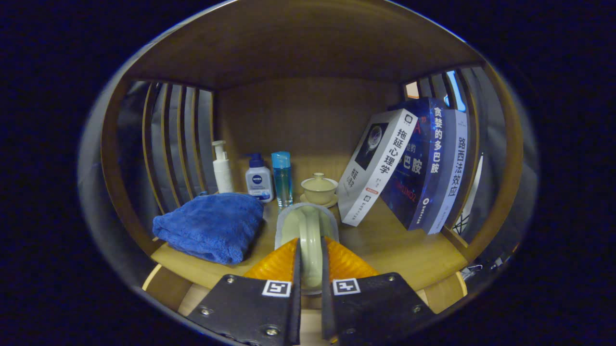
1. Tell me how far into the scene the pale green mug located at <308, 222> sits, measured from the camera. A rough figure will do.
15 cm.
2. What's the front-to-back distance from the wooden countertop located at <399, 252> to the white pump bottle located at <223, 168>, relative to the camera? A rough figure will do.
14 cm.
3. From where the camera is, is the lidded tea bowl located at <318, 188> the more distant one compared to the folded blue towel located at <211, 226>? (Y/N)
Y.
